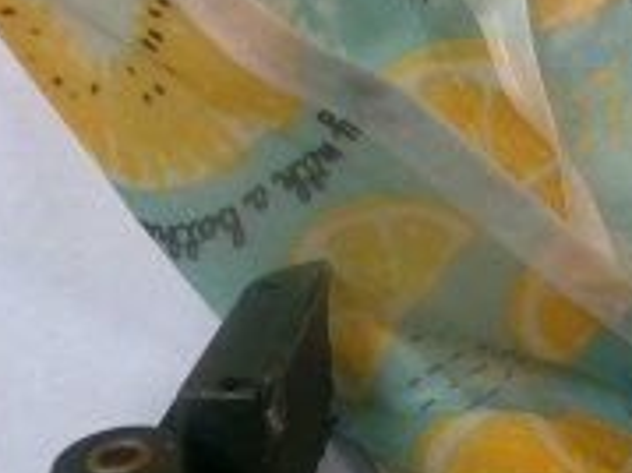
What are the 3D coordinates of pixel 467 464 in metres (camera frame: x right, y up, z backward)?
(0.017, -0.025, -0.081)

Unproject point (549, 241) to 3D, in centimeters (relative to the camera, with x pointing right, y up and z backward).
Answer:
(2.7, -0.1, -8.7)

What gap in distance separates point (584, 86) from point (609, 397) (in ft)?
0.17

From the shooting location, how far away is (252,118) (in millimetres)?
93

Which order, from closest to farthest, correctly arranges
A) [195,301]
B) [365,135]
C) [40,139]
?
[365,135]
[195,301]
[40,139]

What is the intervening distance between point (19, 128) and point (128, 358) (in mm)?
57

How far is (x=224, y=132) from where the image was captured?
96 millimetres

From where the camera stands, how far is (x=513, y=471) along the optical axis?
0.258ft

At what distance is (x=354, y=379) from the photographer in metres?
0.09

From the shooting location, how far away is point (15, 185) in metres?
0.15

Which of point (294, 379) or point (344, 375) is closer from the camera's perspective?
point (294, 379)

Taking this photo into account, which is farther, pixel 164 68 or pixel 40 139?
pixel 40 139

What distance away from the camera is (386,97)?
79 millimetres

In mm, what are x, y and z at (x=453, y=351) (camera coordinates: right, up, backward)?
(18, -15, -99)

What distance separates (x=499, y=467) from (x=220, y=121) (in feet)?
0.17

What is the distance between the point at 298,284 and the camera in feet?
0.29

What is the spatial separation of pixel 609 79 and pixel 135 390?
0.09 m

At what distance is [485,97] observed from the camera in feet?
0.36

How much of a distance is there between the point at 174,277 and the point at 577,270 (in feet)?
0.23

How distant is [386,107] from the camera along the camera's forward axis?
0.08 meters

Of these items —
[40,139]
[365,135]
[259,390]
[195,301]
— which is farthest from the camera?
[40,139]

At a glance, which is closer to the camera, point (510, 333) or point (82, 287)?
point (510, 333)
